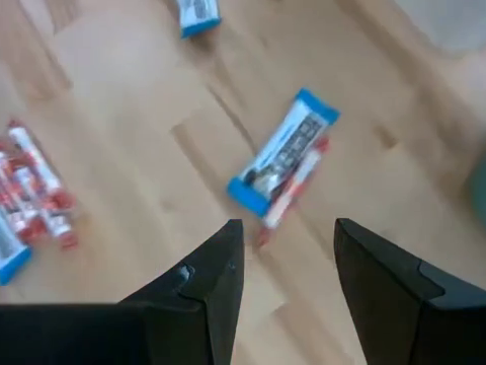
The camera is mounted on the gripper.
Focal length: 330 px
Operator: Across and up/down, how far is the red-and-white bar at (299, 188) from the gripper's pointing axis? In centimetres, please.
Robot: 1.2 right, 3.1 down
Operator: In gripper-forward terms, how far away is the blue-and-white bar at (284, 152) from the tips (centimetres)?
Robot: 12.9
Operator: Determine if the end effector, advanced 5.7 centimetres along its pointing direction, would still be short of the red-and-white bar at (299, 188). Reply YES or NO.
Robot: YES
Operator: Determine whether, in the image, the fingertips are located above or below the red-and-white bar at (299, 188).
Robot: below
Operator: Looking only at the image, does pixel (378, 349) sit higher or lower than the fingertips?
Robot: lower
